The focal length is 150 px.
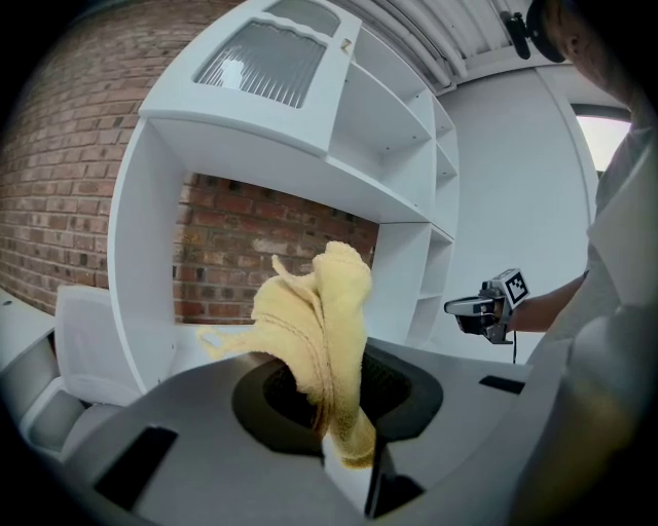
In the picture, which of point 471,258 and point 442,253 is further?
point 471,258

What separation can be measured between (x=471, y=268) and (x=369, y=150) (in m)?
0.858

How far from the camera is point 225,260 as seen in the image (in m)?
0.439

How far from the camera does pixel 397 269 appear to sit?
1.801 ft

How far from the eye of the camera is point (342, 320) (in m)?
0.069

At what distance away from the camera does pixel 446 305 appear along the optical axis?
0.284m

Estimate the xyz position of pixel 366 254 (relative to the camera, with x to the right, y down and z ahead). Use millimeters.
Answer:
(180, -37, 743)

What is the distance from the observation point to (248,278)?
0.485m

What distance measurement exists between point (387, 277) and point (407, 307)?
0.140m

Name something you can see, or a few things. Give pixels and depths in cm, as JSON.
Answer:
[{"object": "cloth", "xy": [321, 309], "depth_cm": 7.4}]

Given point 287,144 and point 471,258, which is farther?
point 471,258

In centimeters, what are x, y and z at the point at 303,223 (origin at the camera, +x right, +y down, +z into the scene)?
(-9.5, -14.2, 55.5)

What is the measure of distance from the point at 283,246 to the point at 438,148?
0.706 meters

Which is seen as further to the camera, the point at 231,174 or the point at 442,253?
the point at 442,253

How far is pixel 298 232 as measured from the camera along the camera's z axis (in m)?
0.552

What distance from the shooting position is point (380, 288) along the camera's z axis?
1.985ft

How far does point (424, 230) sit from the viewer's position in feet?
1.538

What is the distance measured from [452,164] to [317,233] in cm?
68.7
